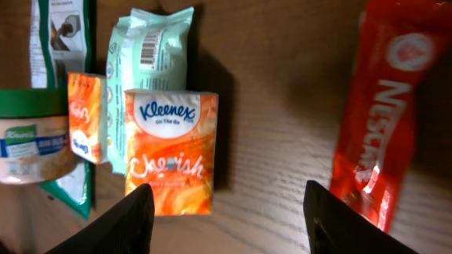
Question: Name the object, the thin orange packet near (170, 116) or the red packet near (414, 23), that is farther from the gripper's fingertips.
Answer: The red packet.

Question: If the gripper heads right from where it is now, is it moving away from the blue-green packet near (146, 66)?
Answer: Yes.

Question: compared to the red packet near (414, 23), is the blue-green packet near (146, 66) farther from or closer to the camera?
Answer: Farther.

